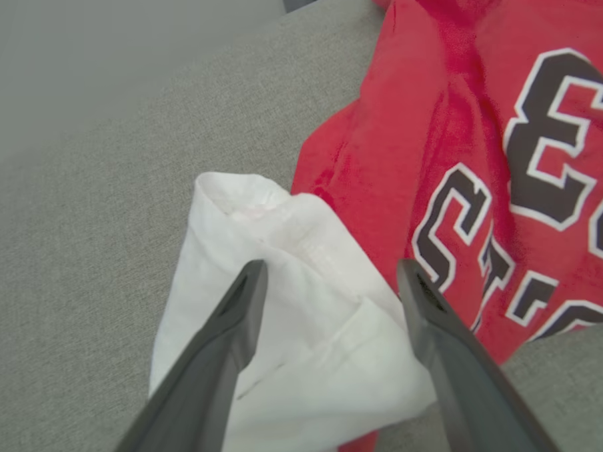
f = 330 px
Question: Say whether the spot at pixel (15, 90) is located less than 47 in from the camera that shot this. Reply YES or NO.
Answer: YES.

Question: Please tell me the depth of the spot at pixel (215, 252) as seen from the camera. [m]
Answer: I'd estimate 0.122 m.

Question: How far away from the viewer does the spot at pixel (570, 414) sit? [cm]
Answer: The depth is 11.9 cm.

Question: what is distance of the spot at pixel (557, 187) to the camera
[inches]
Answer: The camera is 4.2 in from the spot at pixel (557, 187).

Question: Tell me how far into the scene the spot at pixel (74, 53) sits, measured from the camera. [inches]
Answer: It's roughly 19.7 in from the lens.

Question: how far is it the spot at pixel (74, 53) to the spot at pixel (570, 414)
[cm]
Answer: About 66.8 cm.

